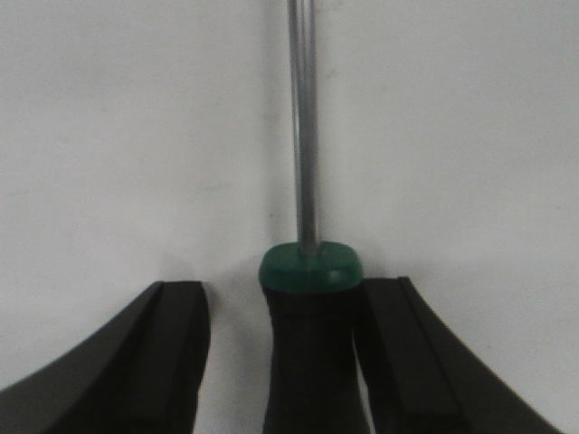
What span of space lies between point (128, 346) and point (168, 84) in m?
0.062

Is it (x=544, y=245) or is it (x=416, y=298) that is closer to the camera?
(x=416, y=298)

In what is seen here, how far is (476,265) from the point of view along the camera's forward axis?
12.6 cm

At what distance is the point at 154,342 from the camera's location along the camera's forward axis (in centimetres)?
9.0

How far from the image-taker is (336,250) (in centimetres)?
10.8

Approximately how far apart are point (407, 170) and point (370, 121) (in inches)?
0.66

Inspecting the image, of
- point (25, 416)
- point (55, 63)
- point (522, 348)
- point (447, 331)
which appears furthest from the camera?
point (522, 348)

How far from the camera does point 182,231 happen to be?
11.9 cm

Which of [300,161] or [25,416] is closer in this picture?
[25,416]

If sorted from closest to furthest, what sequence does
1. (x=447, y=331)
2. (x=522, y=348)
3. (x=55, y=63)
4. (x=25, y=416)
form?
1. (x=25, y=416)
2. (x=447, y=331)
3. (x=55, y=63)
4. (x=522, y=348)

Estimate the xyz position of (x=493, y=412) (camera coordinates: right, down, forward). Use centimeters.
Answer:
(3.1, 3.1, 6.5)

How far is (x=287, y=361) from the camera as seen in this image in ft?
0.329

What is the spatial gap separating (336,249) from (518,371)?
7.2cm

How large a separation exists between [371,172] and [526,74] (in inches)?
1.83

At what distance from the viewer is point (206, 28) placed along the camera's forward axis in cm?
10.8

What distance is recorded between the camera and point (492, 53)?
11.4cm

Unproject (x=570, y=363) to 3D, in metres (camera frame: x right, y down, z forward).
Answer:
(0.087, 0.050, 0.134)

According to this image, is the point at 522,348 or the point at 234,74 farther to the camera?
the point at 522,348

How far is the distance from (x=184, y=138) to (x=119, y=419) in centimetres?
6.5

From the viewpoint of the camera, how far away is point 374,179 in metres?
0.119

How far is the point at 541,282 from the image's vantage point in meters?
0.129

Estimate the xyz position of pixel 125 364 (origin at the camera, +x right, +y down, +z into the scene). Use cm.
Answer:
(-2.8, 3.0, 8.2)

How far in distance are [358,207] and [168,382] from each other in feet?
0.212
